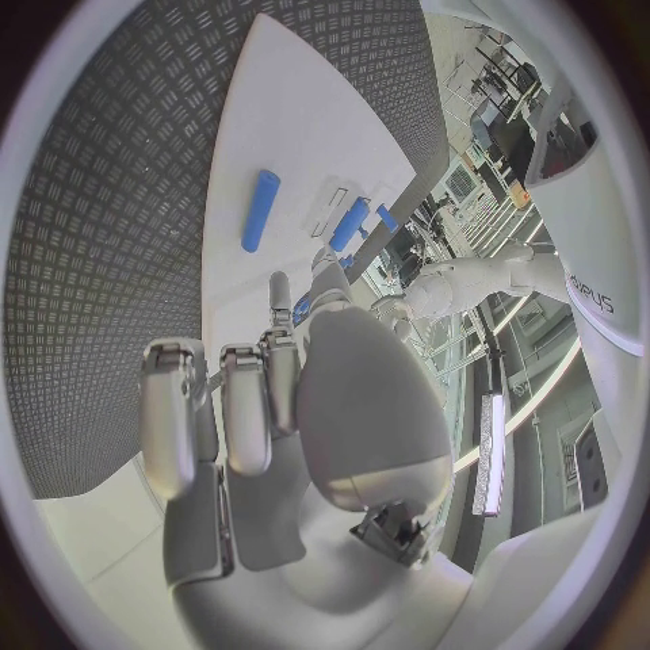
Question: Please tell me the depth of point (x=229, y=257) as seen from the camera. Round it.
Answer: I'd say 14 cm.

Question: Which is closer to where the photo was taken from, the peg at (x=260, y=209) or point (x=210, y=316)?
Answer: Should be the peg at (x=260, y=209).

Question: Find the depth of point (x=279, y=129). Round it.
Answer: Maybe 8 cm.

